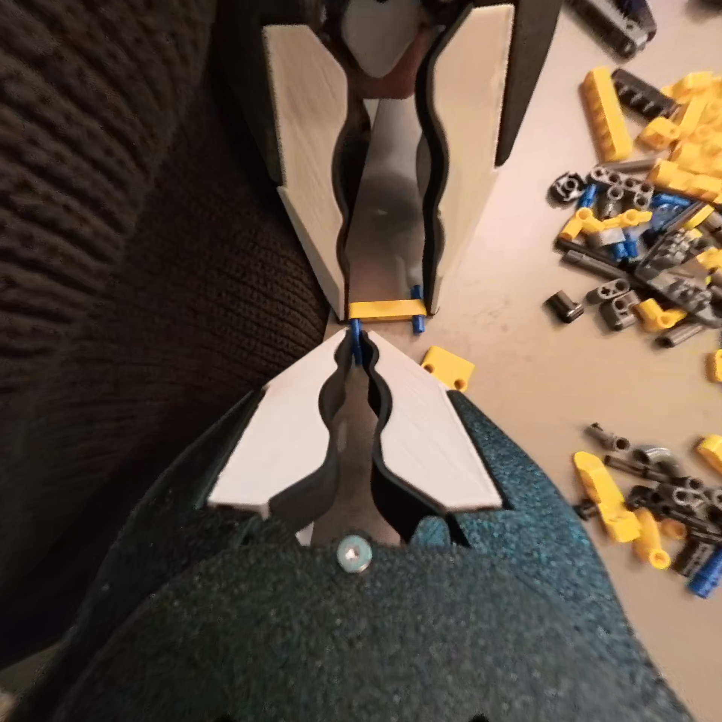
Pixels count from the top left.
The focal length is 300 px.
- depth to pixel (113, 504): 107 mm.
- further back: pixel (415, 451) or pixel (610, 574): Pixel (610, 574).
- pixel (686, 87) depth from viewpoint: 161 mm.
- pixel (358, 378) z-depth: 153 mm.
